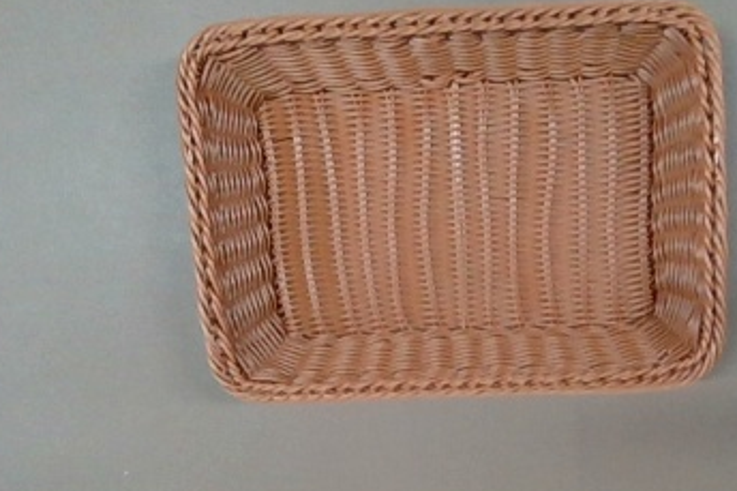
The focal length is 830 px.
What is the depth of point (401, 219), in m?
0.591
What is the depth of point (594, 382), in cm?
55.1
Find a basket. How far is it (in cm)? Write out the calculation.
Location: (450, 200)
Edge pixels: (192, 214), (723, 191)
Size in the image = √((723 − 192)² + (214 − 191)²) = 531 px
Actual size ≈ 34.2 cm
Depth = focal length × actual size ÷ size in the image = 830 × 34.2 ÷ 531 = 53.5 cm
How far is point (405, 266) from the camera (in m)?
0.597
